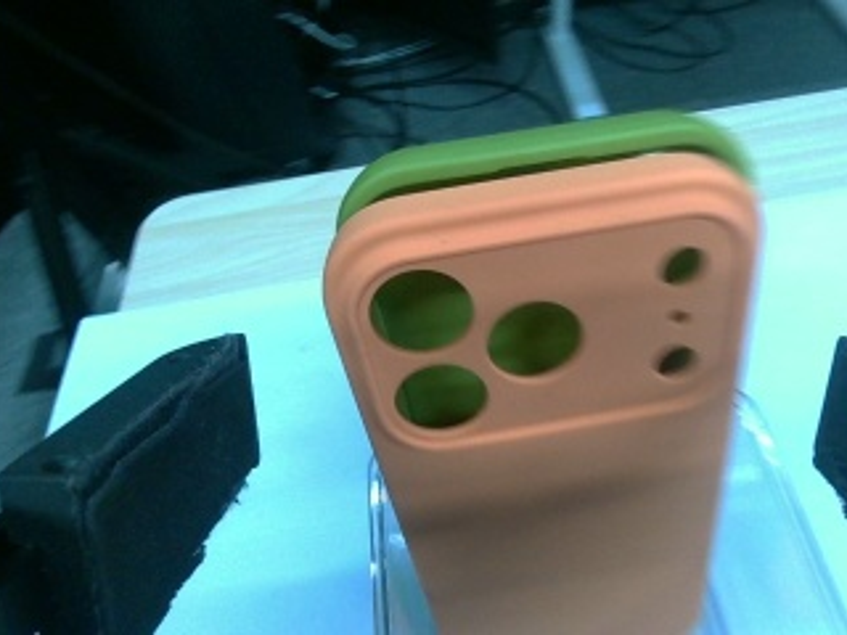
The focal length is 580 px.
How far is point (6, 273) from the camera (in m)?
1.053
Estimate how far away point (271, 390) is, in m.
0.247
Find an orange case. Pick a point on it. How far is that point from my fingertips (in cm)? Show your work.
Where the fingertips would meet: at (533, 355), depth ≈ 11.4 cm
Orange case: at (549, 443), depth ≈ 11.2 cm
Ahead = object depth − fingertip depth = 11.2 − 11.4 = -0.2 cm
Right of the fingertips ≈ 0.3 cm
Down from the fingertips ≈ 1.7 cm
Straight-line distance = √(ahead² + right² + down²) = √((-0.2)² + 0.3² + 1.7²) = 1.7 cm
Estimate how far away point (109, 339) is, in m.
0.267
